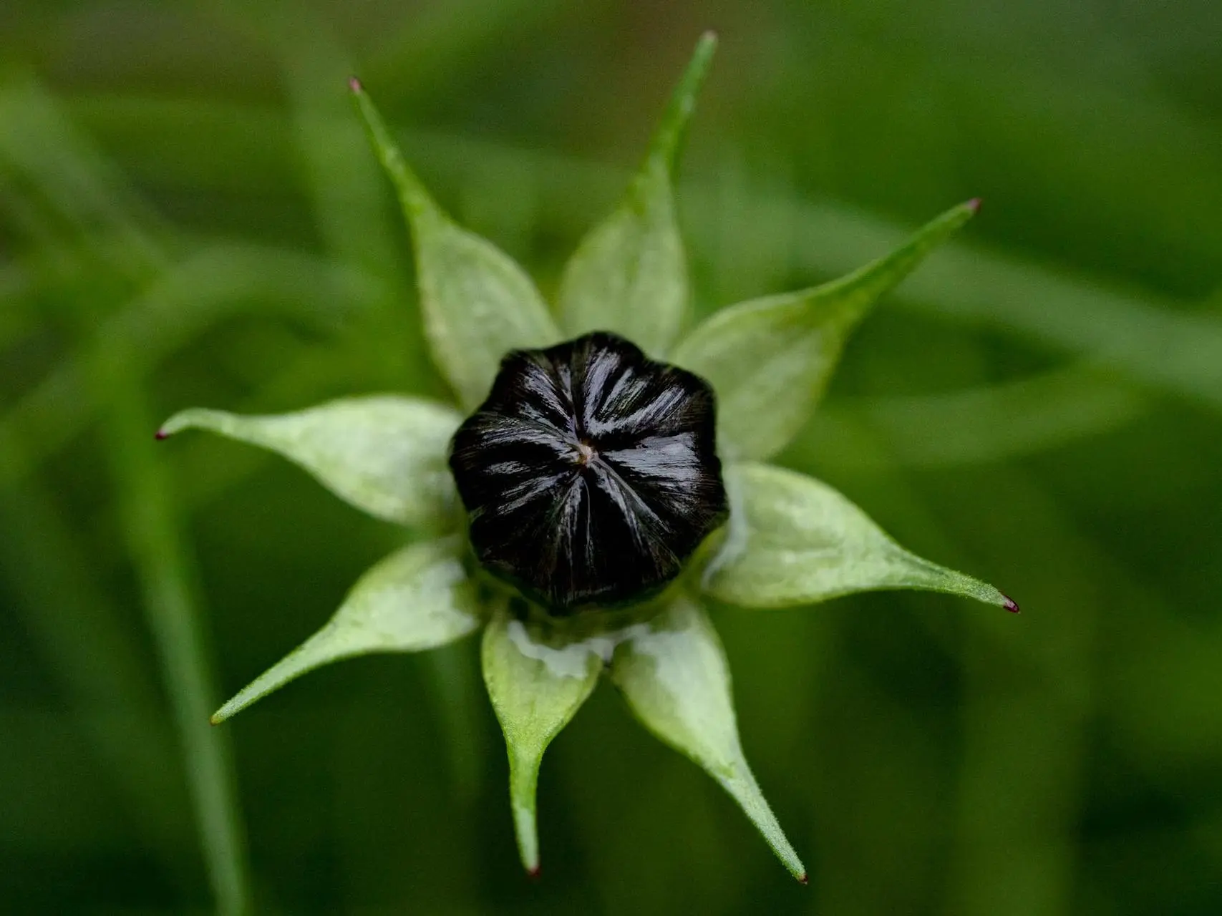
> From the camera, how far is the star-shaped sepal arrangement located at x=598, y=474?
53 millimeters
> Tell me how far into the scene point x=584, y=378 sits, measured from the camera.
55 millimeters
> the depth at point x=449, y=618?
57 millimeters
